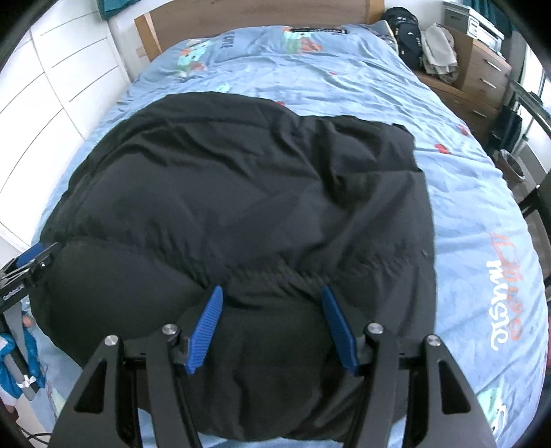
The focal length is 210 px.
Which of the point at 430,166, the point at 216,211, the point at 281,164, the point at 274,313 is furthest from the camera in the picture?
the point at 430,166

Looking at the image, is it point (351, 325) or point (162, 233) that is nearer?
point (351, 325)

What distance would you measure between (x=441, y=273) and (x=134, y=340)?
0.971 ft

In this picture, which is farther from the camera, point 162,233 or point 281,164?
point 281,164

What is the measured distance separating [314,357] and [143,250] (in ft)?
0.420

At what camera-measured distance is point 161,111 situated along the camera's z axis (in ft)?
0.543

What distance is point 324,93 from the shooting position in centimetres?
42.4

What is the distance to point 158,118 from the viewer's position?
0.537 ft

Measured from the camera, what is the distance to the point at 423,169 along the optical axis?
28.0 cm

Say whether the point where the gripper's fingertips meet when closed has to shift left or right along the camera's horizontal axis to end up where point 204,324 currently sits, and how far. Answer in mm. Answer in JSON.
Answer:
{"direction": "left", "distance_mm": 31}

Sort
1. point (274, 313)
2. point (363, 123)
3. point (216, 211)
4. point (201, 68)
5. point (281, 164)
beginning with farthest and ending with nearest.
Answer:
1. point (201, 68)
2. point (363, 123)
3. point (281, 164)
4. point (216, 211)
5. point (274, 313)

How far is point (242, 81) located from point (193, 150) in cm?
54.0

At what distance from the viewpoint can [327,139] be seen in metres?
0.179

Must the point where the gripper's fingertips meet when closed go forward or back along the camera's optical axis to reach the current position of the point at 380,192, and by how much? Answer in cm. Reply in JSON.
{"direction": "forward", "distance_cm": 2.5}

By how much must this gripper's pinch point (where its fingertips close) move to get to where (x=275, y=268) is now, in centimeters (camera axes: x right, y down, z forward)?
(0.0, -1.4, 0.2)

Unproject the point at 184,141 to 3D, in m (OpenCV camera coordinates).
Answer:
(-0.076, -0.079, 0.160)

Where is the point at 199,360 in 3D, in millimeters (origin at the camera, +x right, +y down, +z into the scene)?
(-29, 51, 69)

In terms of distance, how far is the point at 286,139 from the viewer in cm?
17.3

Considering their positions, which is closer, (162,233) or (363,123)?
(162,233)

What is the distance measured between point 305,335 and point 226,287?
5.6 centimetres

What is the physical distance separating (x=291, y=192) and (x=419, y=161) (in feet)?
0.970

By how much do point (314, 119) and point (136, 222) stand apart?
190 millimetres

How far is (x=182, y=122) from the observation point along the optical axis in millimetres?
163

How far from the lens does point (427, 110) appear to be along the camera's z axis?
1.279ft

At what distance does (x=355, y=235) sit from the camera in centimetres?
13.8

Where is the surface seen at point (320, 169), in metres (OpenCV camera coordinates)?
(0.041, -0.054, 0.172)

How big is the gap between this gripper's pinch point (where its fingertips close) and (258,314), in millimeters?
18
